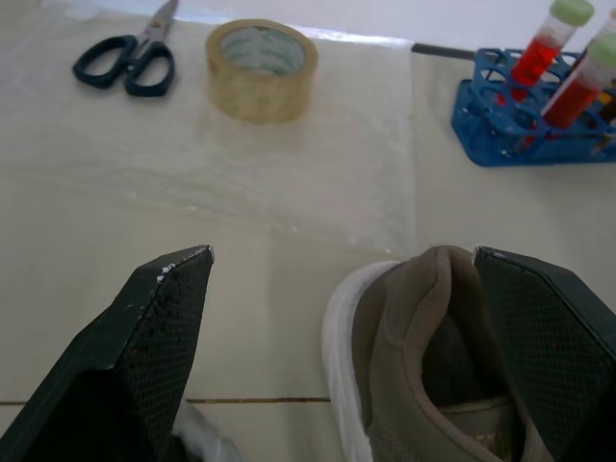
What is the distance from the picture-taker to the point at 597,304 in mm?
65

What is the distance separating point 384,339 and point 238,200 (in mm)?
166

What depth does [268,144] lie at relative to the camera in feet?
1.09

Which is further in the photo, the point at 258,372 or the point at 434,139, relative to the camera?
the point at 434,139

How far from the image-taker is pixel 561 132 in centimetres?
35.5

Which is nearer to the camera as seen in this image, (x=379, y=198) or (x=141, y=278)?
(x=141, y=278)

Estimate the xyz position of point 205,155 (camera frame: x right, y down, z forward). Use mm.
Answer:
(-85, -63, 312)

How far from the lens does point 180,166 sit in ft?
0.98

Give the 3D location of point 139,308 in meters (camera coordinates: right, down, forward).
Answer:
(-0.029, 0.013, 0.064)

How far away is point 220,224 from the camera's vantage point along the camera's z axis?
273 millimetres

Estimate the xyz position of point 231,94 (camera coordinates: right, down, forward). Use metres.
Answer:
(-0.068, -0.120, 0.330)

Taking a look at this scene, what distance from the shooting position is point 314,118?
0.36 meters

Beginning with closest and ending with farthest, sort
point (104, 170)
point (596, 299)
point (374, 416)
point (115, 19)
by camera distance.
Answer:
point (596, 299) → point (374, 416) → point (104, 170) → point (115, 19)

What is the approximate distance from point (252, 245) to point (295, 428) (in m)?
0.12

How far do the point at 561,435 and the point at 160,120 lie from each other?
1.116 ft

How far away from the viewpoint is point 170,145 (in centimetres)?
31.2

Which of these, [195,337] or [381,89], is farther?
[381,89]

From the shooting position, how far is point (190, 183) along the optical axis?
291 millimetres

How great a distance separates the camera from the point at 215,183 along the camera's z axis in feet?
0.97

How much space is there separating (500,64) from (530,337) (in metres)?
0.41

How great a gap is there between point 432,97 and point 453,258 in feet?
0.98

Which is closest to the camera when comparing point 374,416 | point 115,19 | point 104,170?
point 374,416

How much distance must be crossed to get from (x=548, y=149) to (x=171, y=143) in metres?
0.35
